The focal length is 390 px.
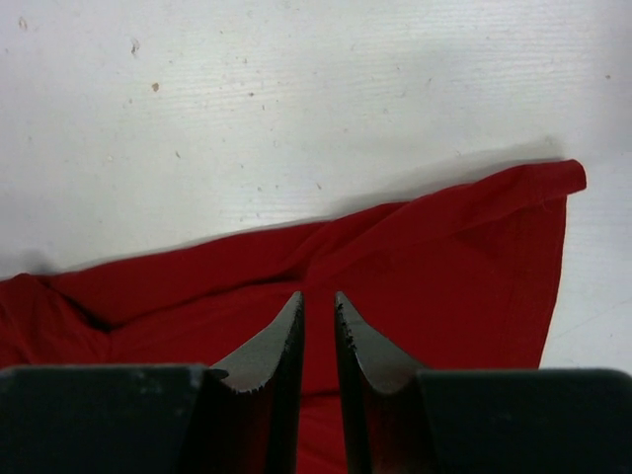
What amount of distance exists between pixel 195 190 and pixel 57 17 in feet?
0.477

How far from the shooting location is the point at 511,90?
0.214 m

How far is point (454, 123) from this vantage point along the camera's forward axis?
227mm

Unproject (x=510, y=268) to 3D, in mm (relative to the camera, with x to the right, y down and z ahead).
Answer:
(120, 16, 248)

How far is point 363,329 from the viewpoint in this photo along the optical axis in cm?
10.3

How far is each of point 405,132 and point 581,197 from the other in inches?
4.32

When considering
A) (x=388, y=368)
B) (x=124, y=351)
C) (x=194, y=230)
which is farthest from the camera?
(x=124, y=351)

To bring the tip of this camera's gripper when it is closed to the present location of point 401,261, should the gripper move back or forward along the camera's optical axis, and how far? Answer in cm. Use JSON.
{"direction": "forward", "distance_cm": 11.6}

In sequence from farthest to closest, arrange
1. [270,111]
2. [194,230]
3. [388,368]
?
1. [194,230]
2. [270,111]
3. [388,368]

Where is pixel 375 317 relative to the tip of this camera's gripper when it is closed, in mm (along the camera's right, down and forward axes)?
(39, 37, 137)

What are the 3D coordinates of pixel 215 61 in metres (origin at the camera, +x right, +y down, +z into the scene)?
(-0.069, -0.116, 0.247)

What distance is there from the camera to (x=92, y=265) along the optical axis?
1.110 feet

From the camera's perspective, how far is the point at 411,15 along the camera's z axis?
0.695 feet

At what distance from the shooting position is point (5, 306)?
1.178ft

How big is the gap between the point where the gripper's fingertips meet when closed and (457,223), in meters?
0.112

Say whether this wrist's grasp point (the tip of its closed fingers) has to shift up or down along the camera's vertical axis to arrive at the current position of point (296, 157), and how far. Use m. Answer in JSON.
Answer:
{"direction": "up", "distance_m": 0.075}

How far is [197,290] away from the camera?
31.4 cm

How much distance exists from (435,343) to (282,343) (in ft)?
0.710

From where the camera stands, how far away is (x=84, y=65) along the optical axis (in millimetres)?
270

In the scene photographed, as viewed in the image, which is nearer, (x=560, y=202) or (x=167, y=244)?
(x=560, y=202)

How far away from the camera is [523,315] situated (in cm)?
25.9

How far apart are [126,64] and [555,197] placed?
0.929 feet

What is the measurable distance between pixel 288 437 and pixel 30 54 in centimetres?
33.7

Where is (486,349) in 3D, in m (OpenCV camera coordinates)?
(0.115, 0.075, 0.274)

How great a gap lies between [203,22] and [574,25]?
0.209 m

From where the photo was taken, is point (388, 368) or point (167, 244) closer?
point (388, 368)

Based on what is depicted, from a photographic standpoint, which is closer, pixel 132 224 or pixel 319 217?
pixel 319 217
